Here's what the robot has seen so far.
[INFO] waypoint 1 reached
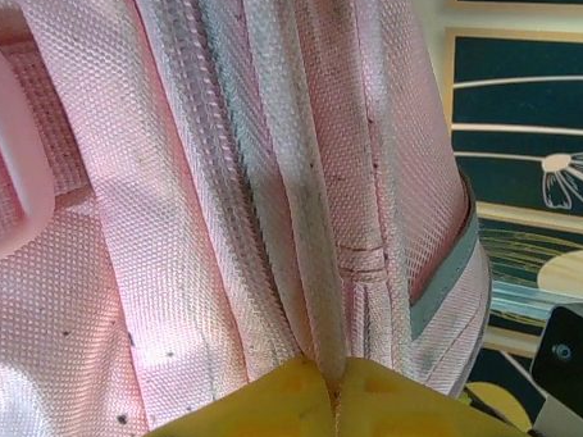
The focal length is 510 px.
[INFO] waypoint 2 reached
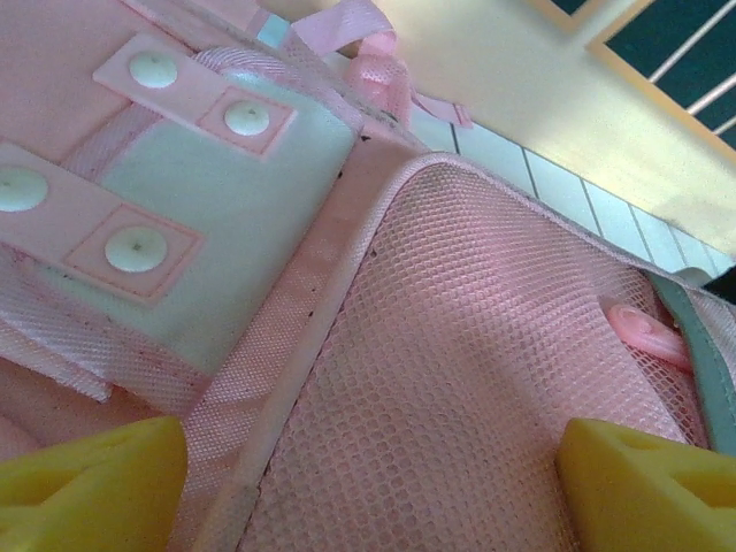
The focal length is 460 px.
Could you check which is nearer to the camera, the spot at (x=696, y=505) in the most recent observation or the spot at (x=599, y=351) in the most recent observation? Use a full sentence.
Comparing the spot at (x=696, y=505) in the most recent observation and the spot at (x=599, y=351) in the most recent observation, the smaller distance from the camera belongs to the spot at (x=696, y=505) in the most recent observation.

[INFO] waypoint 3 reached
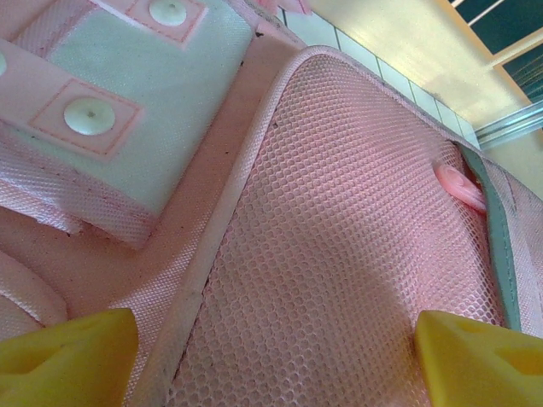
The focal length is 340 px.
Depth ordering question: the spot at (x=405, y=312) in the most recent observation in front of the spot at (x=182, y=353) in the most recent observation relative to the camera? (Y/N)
N.

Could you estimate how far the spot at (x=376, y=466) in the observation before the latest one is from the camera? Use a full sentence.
Seen from the camera, the spot at (x=376, y=466) in the observation before the latest one lies at a depth of 0.080 meters.

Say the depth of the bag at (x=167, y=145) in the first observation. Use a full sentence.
The camera depth at the bag at (x=167, y=145) in the first observation is 0.098 meters.

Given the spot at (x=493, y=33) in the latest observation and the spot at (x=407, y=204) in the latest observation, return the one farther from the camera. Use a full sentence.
Of the spot at (x=493, y=33) in the latest observation and the spot at (x=407, y=204) in the latest observation, the one farther from the camera is the spot at (x=493, y=33) in the latest observation.

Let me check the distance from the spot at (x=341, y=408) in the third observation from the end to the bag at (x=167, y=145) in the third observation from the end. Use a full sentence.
The actual distance between the spot at (x=341, y=408) in the third observation from the end and the bag at (x=167, y=145) in the third observation from the end is close to 0.057 meters.

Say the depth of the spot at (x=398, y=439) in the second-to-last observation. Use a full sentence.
The z-distance from the camera to the spot at (x=398, y=439) in the second-to-last observation is 0.084 meters.

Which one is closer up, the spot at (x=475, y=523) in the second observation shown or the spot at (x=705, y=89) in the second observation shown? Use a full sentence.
Of the spot at (x=705, y=89) in the second observation shown and the spot at (x=475, y=523) in the second observation shown, the one nearer the lens is the spot at (x=475, y=523) in the second observation shown.

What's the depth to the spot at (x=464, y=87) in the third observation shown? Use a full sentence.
The camera sees the spot at (x=464, y=87) in the third observation shown at a depth of 0.623 meters.

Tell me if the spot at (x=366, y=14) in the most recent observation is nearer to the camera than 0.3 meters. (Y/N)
N.

